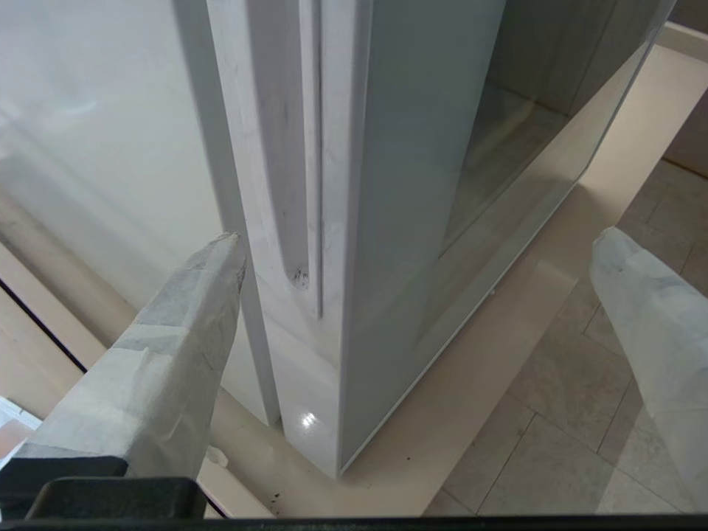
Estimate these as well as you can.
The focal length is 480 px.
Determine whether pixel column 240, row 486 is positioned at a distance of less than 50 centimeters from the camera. yes
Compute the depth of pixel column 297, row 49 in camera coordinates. approx. 9.7 centimeters
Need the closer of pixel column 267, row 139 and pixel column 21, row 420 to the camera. pixel column 267, row 139
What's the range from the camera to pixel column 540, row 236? approx. 42.0 centimeters
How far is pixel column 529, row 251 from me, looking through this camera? approx. 40.8 centimeters
